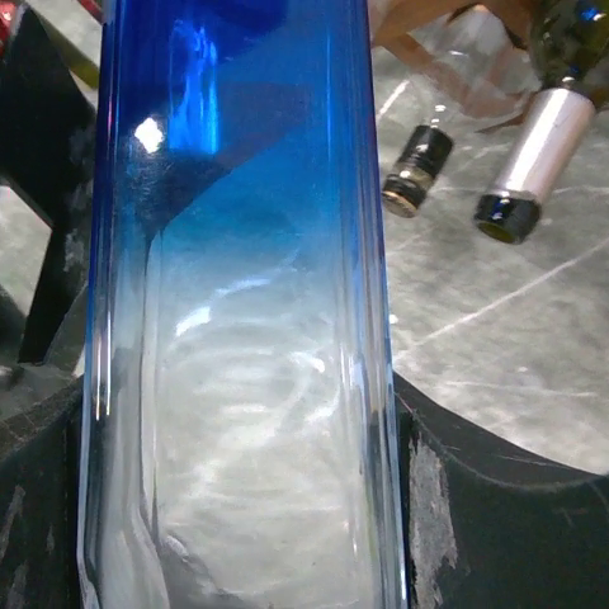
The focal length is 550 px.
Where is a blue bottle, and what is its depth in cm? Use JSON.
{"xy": [239, 459], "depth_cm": 10.2}
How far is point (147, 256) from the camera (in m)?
0.110
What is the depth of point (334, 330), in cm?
10.7
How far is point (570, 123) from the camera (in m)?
0.253
